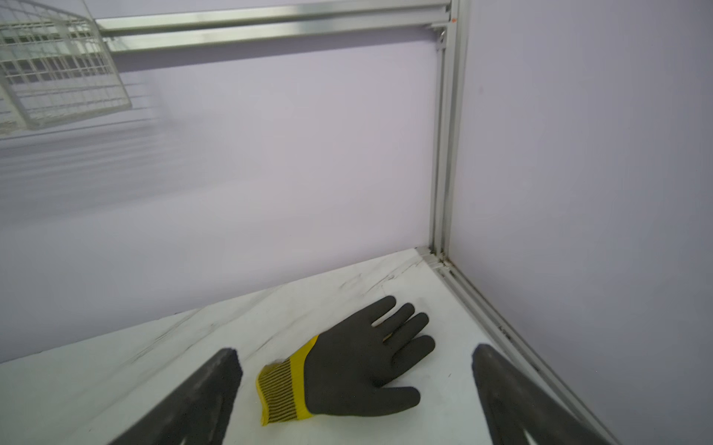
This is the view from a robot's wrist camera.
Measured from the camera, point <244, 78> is 0.346 m away.
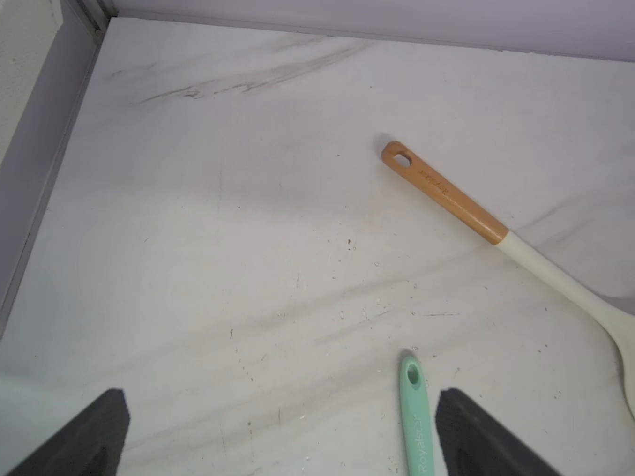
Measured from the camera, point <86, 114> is 0.310 m away.
